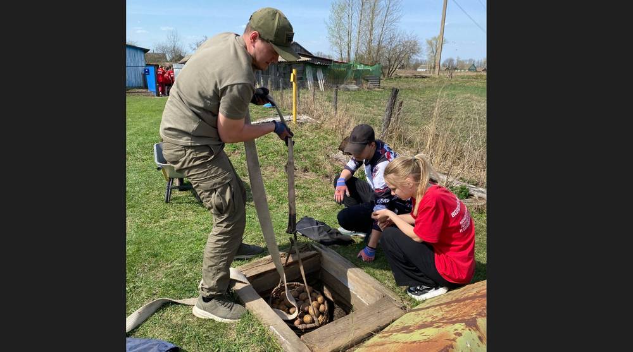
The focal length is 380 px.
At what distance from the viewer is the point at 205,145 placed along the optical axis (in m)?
2.29

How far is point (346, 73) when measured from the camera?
28141 mm

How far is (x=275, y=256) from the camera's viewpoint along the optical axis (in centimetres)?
282

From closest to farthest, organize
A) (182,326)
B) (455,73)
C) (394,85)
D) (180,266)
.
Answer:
(182,326) → (180,266) → (394,85) → (455,73)

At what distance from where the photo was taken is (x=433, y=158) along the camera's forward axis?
239 inches

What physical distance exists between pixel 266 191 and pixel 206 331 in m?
3.02

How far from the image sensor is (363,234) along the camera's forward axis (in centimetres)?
398

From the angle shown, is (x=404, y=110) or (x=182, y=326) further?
(x=404, y=110)

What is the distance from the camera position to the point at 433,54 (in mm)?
55906

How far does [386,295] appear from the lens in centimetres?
273

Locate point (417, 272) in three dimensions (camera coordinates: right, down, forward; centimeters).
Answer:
(77, 74, 288)

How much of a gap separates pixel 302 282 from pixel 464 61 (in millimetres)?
74355

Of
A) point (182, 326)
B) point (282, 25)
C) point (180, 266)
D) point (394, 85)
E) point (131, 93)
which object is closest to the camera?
point (282, 25)

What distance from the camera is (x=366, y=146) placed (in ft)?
11.0

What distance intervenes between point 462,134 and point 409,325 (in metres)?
4.97

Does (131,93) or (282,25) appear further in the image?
(131,93)

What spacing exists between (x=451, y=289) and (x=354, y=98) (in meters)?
15.5

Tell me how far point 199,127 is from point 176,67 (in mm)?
19444

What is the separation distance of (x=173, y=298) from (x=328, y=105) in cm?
792

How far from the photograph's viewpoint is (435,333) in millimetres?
1717

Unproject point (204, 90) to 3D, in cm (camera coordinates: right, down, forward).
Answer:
(-62, -48, 211)

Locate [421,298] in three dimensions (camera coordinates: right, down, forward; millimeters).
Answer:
(790, 926, 2855)
